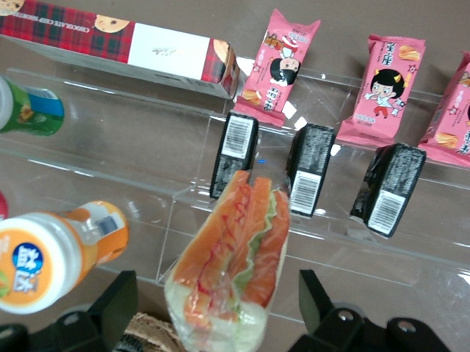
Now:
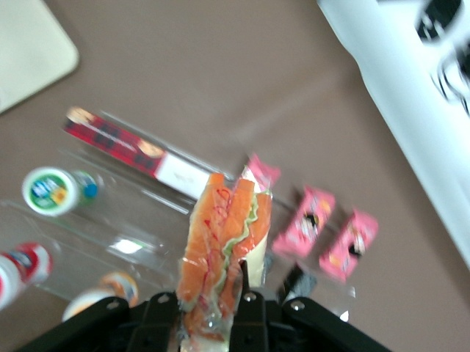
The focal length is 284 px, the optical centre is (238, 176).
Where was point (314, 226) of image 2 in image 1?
[397, 91]
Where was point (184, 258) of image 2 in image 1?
moved
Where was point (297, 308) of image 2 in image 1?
on the gripper
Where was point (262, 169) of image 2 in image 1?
[291, 25]
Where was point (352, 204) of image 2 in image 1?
[456, 58]
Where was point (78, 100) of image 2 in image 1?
hidden
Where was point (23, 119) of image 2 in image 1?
out of view
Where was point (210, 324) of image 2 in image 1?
moved
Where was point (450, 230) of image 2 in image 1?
out of view
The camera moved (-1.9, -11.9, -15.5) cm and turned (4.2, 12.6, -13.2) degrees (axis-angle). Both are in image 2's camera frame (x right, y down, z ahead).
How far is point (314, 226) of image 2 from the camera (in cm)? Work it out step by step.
In image 1: (397, 91)
Lens distortion: small
With the camera's turn undone = (397, 91) rotated by (-4.2, -12.6, 13.2) degrees = (333, 147)
Disparity in y = 147 - 226 = -79 px
Pixels from centre = 147 - 176 = -29 px
Depth = (focal length * move down - pixels from centre * move ahead) / disparity = (284 * (-11.9) - (-29) * (-15.5)) / (-79) = (-3379.6 - 449.5) / (-79) = -3829.1 / (-79) = 48.5 cm
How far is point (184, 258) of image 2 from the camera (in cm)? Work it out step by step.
In image 1: it moved, so can't triangulate
Estimated depth: about 13.8 cm
